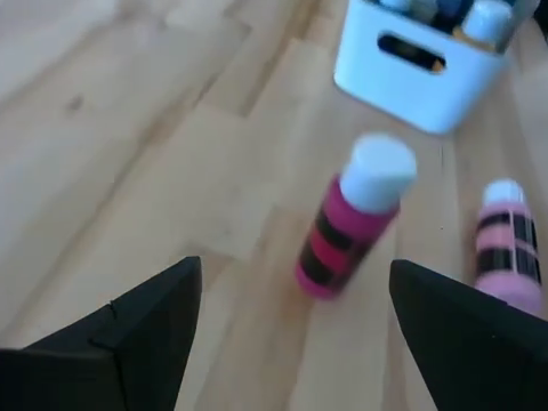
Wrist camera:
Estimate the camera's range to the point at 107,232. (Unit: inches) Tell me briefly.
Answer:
It's about 8.7 inches away.
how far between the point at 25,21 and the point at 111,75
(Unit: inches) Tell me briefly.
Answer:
I get 4.8 inches.
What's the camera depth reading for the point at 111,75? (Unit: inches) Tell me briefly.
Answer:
Somewhere near 12.4 inches.
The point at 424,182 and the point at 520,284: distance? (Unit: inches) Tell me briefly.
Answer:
It's about 4.5 inches.
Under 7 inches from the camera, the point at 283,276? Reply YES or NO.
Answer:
NO
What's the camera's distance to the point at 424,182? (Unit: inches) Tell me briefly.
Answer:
Approximately 11.8 inches.
